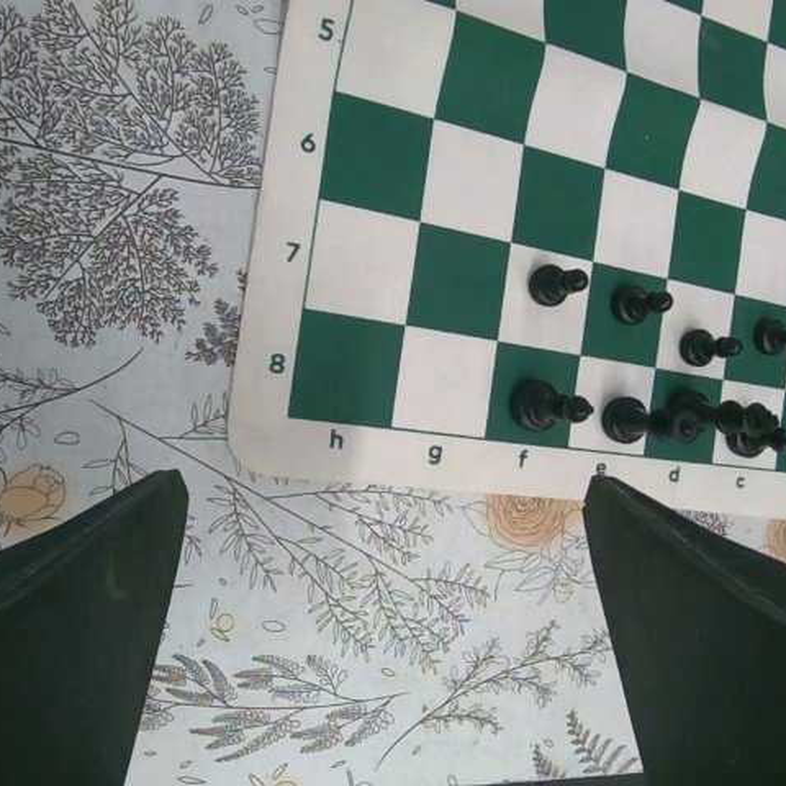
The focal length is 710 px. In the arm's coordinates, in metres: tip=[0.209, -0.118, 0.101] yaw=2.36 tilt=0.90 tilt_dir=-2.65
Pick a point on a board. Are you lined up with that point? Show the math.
Board: at (682, 146)
Going straight down, the gripper lands at: (292, 448)
Offset right in the image ≈ 0.160 m
Offset up in the image ≈ 0.120 m
Image right, in the arm's axes = (cos(yaw), sin(yaw)) = (cos(2.36), sin(2.36)) = (-0.710, 0.704)
Image up, in the arm's axes = (-sin(yaw), cos(yaw)) = (-0.704, -0.710)
Move = offset right · image right + offset up · image up = 0.160 · (-0.710, 0.704) + 0.120 · (-0.704, -0.710) = (-0.198, 0.027) m
Target = tip + move = (0.209, -0.118) + (-0.198, 0.027) = (0.011, -0.091) m
Distance to move = √((-0.198)² + 0.027²) = 0.200 m
Lined up (within 0.02 m)? 0.200 ≥ 0.02, so no
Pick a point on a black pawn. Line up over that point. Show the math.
Black pawn: at (555, 282)
Going straight down, the gripper lands at: (292, 448)
Offset right in the image ≈ 0.097 m
Offset up in the image ≈ 0.060 m
Image right, in the arm's axes = (cos(yaw), sin(yaw)) = (cos(2.36), sin(2.36)) = (-0.710, 0.704)
Image up, in the arm's axes = (-sin(yaw), cos(yaw)) = (-0.704, -0.710)
Move = offset right · image right + offset up · image up = 0.097 · (-0.710, 0.704) + 0.060 · (-0.704, -0.710) = (-0.111, 0.026) m
Target = tip + move = (0.209, -0.118) + (-0.111, 0.026) = (0.098, -0.092) m
Distance to move = √((-0.111)² + 0.026²) = 0.114 m
Lined up before moving (within 0.02 m)? 0.114 ≥ 0.02, so no
